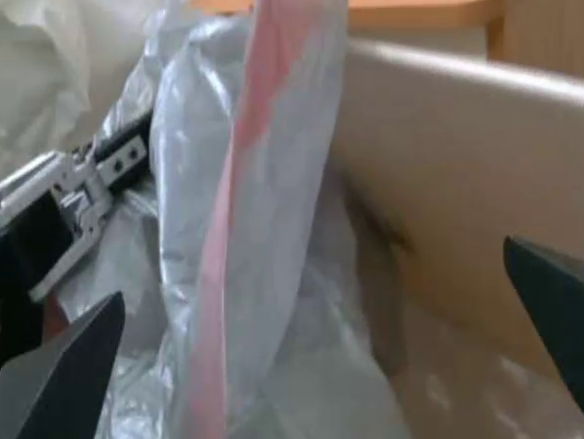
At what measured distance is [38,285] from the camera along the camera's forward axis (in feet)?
0.83

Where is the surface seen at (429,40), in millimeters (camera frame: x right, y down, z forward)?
(97, -95, 334)

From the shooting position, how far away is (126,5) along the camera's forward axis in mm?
599

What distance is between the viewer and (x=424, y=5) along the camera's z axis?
0.32 meters

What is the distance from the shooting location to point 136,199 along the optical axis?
266 mm

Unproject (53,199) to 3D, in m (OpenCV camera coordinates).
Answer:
(-0.129, -0.008, 0.251)

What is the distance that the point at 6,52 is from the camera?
454mm

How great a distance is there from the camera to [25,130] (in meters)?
0.50

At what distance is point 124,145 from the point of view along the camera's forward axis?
0.27 metres

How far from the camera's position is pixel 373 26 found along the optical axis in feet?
1.15

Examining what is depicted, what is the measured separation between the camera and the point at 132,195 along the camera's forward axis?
0.883 feet
